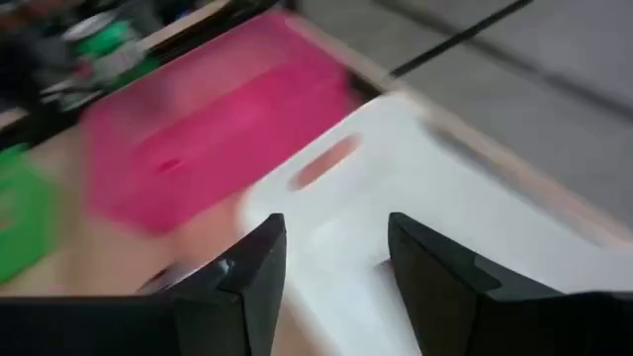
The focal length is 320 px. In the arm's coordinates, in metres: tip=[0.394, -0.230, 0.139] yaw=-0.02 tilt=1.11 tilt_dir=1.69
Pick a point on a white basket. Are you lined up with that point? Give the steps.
White basket: at (415, 199)
Spot straight below the gripper: (388, 336)
Error right in the picture ≈ 0.037 m
Error up in the picture ≈ 0.097 m
Picture right, in the arm's axes = (cos(yaw), sin(yaw)) = (cos(-0.02), sin(-0.02)) = (1.000, -0.020)
Picture up, in the arm's axes = (-sin(yaw), cos(yaw)) = (0.020, 1.000)
Move = error right × picture right + error up × picture up = 0.037 × (1.000, -0.020) + 0.097 × (0.020, 1.000) = (0.039, 0.096) m
Goal = tip + move = (0.394, -0.230) + (0.039, 0.096) = (0.433, -0.134) m
Distance to move = √(0.039² + 0.096²) = 0.104 m
Lined up (within 0.02 m)? 0.104 ≥ 0.02, so no
